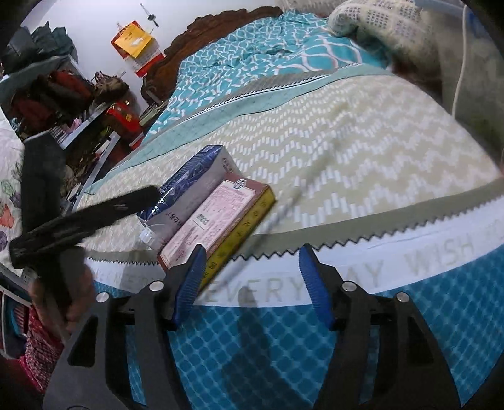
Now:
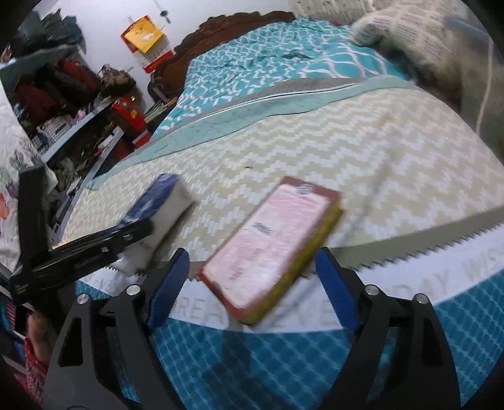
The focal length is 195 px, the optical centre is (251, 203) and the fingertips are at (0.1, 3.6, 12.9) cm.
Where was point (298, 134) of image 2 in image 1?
[258, 132]
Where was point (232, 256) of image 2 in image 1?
[179, 242]
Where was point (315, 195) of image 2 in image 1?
[246, 188]
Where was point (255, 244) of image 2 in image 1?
[195, 232]
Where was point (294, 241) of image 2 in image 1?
[221, 229]
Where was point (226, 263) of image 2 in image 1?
[175, 248]
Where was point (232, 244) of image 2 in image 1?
[180, 233]
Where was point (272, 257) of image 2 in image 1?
[204, 242]
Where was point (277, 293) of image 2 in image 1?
[209, 271]
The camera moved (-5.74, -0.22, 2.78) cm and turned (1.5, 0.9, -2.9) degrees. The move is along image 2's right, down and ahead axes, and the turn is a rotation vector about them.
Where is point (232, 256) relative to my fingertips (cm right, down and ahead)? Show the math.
Match in image 1: (179, 242)
Lens distortion: too large to triangulate
Depth ≈ 14.0 cm
Right of the camera = (x − centre x) × depth ÷ focal length = (232 − 251) × 14.0 ÷ 195 = -1.4 cm
Down from the camera = (y − centre y) × depth ÷ focal length = (256 − 203) × 14.0 ÷ 195 = 3.8 cm
From the fingertips = (right, down, depth) − fingertips = (-1.4, 3.8, 14.0) − (0.1, 3.6, 12.9) = (-1.5, 0.2, 1.1) cm
Would the fingertips close on that exact spot? maybe
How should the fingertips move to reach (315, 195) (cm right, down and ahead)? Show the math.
Match in image 1: (246, 188)
Lens distortion: small
Without the rotation = (246, 188) rotated by (-1.5, -0.9, 2.9) degrees = (244, 193)
Disparity in x = 244 − 315 = -71 px
Pixels from centre = 244 − 251 = -7 px
Depth = (focal length × move right − pixels from centre × move ahead) ÷ disparity = (195 × (-5.74) − (-7) × 2.78) ÷ (-71) = (-1119.3 − (-19.46)) ÷ (-71) = -1099.84 ÷ (-71) = 15.5 cm
Right of the camera ≈ 5.3 cm
Down from the camera ≈ -0.7 cm
From the fingertips = (right, down, depth) − fingertips = (5.3, -0.7, 15.5) − (0.1, 3.6, 12.9) = (5.2, -4.3, 2.6) cm
Would the fingertips close on that exact spot? no
